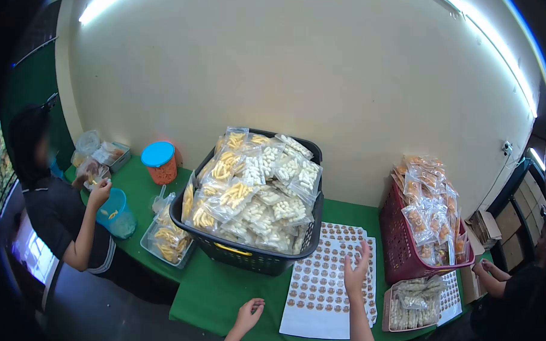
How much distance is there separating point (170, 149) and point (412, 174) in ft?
4.029

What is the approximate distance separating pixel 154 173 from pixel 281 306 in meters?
0.932

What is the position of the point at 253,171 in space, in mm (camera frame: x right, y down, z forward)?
(-65, 3, 627)

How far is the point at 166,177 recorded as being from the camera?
976 millimetres

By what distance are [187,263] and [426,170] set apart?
3.868ft

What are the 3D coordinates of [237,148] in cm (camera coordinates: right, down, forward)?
(-13.5, -8.3, 69.1)

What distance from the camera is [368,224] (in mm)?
906

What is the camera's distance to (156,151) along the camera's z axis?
88.1 centimetres

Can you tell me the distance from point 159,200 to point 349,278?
936mm

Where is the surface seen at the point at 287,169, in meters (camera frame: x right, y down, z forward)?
(0.051, -0.003, 0.639)

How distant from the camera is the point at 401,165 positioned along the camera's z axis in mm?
767

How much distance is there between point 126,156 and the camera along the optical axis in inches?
41.59

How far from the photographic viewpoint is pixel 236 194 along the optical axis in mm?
531

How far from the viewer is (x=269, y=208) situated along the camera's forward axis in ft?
1.949

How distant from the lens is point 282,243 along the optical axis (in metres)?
0.511

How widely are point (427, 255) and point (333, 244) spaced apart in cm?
45.7

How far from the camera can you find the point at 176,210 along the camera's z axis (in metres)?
0.455
